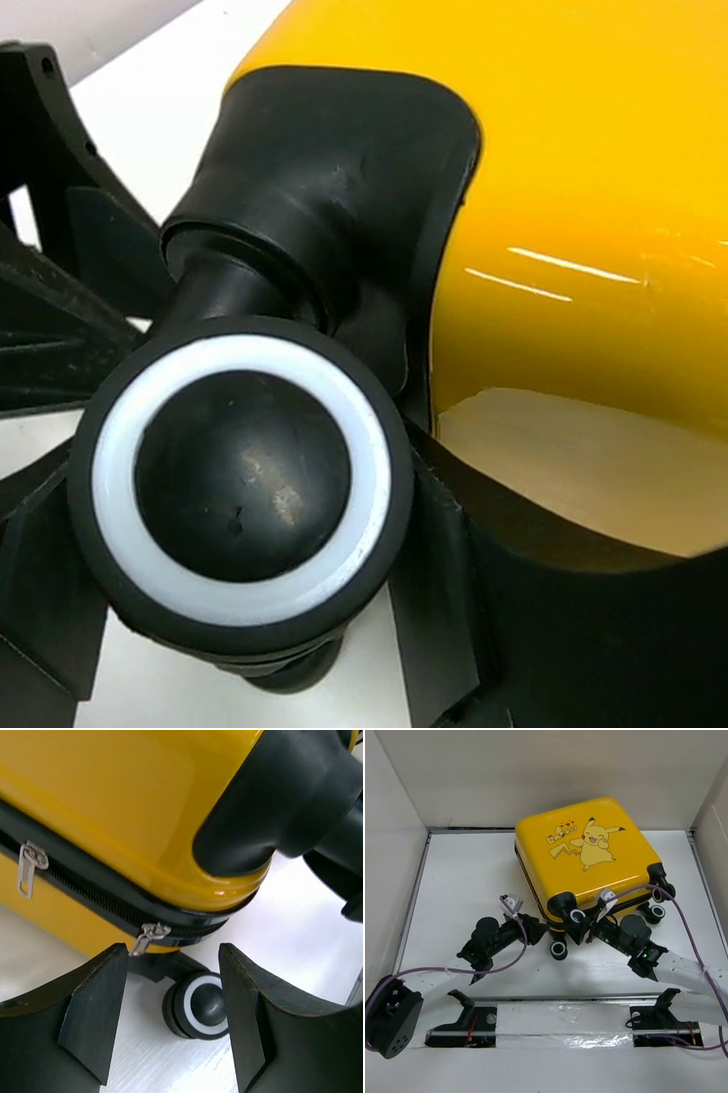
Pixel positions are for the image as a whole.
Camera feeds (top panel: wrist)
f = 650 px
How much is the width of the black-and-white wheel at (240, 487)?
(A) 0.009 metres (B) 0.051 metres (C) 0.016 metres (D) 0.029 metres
B
